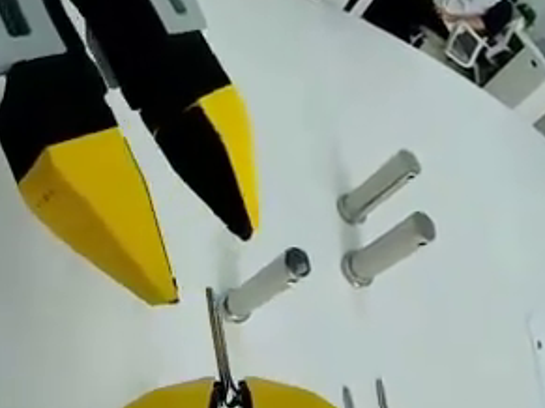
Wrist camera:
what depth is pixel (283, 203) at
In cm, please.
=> The distance between the lens and pixel (283, 203) is 25.8 cm.
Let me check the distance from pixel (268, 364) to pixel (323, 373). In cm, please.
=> The segment joining pixel (268, 364) and pixel (323, 373) has a length of 3.5 cm.
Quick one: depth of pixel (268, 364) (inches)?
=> The z-distance from the camera to pixel (268, 364) is 7.7 in.
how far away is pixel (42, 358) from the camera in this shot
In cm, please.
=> From the viewpoint of this photo, pixel (42, 358) is 14.1 cm away.
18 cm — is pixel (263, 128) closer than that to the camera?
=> no
